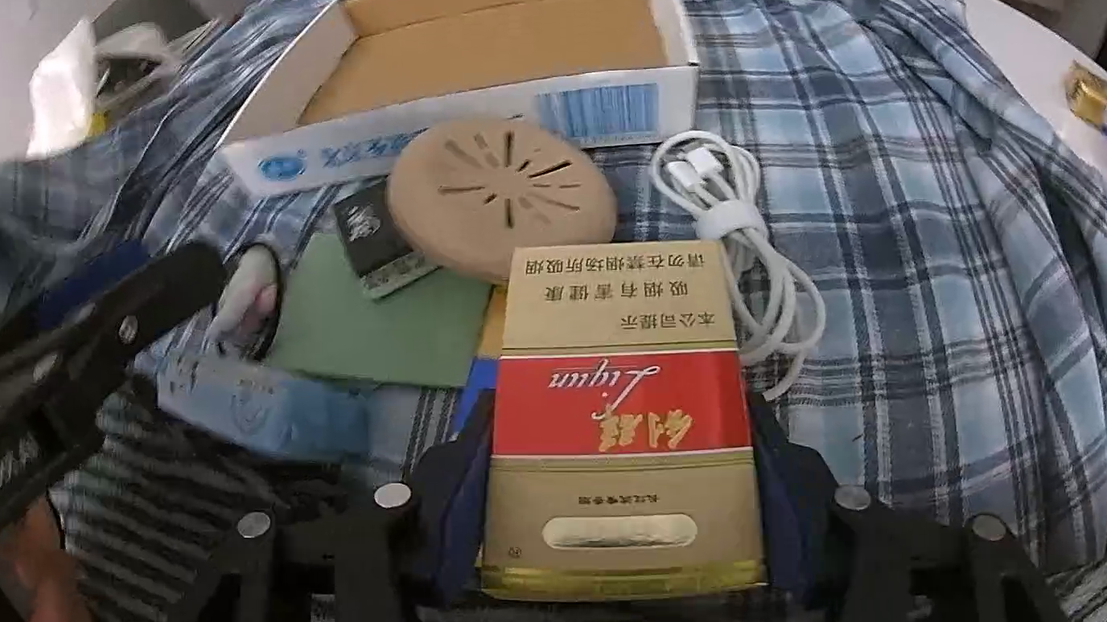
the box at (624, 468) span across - 53mm
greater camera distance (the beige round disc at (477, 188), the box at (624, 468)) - the beige round disc
